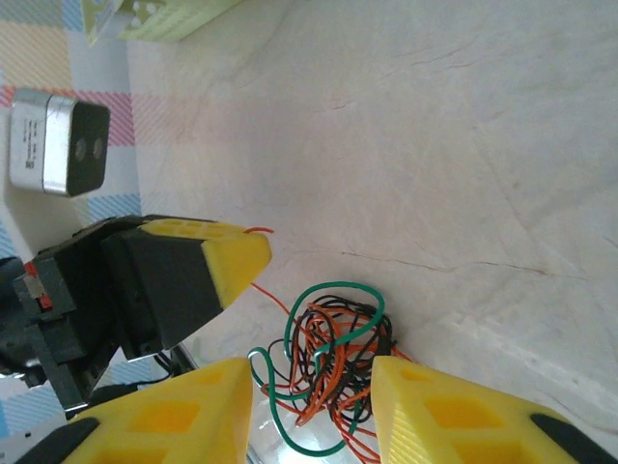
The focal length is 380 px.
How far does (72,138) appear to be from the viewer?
158 millimetres

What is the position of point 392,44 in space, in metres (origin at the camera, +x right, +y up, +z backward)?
(0.039, 0.084, -0.169)

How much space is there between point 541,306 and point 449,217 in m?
0.047

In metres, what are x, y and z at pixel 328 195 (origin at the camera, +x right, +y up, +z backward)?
(0.014, 0.022, -0.222)

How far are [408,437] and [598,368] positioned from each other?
98 millimetres

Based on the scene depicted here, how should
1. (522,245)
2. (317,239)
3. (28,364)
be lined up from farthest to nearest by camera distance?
(317,239)
(28,364)
(522,245)

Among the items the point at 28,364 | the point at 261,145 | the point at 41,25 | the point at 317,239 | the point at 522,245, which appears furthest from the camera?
the point at 41,25

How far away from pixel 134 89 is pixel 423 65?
1.736ft

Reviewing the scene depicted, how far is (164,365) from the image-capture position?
580mm

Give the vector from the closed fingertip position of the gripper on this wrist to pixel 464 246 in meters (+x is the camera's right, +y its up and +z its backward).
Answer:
(0.064, 0.030, -0.062)

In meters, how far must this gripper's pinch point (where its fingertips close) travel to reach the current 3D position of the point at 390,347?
0.108

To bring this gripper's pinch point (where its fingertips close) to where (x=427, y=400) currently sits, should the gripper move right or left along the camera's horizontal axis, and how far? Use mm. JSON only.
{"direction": "right", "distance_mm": 21}

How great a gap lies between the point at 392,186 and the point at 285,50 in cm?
12.0

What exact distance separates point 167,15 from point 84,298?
23.2 cm

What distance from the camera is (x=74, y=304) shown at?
147 mm

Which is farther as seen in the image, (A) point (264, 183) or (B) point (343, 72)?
(A) point (264, 183)

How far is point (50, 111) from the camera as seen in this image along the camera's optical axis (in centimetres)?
15.3

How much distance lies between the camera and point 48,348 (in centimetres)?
14.8

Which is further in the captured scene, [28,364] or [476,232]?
[28,364]

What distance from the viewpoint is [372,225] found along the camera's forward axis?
7.75 inches

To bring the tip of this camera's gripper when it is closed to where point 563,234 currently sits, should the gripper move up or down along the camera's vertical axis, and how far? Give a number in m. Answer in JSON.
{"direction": "up", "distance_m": 0.035}

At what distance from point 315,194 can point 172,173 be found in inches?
11.66

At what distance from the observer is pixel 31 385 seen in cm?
18.4

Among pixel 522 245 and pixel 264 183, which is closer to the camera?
pixel 522 245

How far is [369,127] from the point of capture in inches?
7.39

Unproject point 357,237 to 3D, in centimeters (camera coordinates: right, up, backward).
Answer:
(2.9, -0.2, -20.7)

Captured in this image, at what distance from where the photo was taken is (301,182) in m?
0.243
